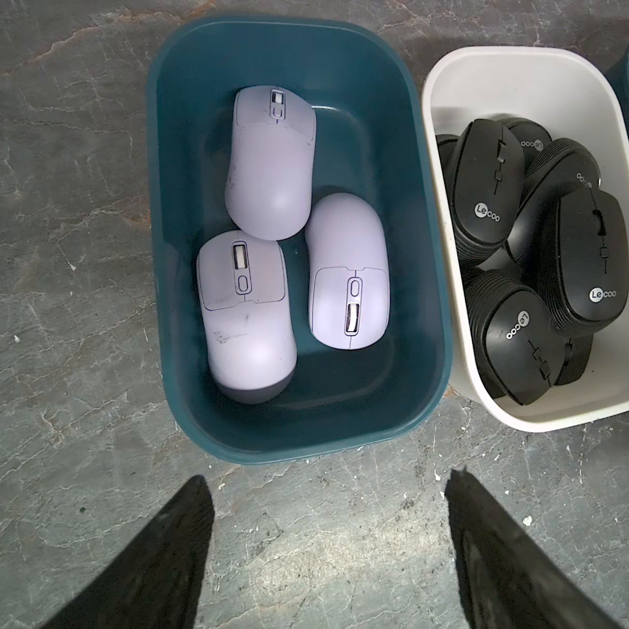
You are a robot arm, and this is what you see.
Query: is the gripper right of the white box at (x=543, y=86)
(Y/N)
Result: N.
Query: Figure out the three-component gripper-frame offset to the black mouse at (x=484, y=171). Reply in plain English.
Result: Estimate: 10.5 centimeters to the right, 5.3 centimeters up and 19.0 centimeters forward.
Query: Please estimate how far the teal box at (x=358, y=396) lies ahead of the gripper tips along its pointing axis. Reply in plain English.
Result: Around 13.9 centimeters forward.
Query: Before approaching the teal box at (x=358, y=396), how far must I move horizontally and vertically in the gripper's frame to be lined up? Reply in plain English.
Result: To center the teal box at (x=358, y=396) on the tool axis, the gripper moves 2.0 centimeters to the right and 8.7 centimeters down.
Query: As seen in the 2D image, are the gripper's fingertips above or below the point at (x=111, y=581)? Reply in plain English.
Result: The gripper's fingertips appear above the point at (x=111, y=581) in the 2D image.
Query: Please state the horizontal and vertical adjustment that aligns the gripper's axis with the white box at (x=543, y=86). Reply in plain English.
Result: To center the white box at (x=543, y=86) on the tool axis, the gripper moves 16.9 centimeters to the right and 10.4 centimeters up.
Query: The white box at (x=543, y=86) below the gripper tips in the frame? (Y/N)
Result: N.
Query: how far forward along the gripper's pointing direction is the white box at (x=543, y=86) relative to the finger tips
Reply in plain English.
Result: 26.0 centimeters ahead.
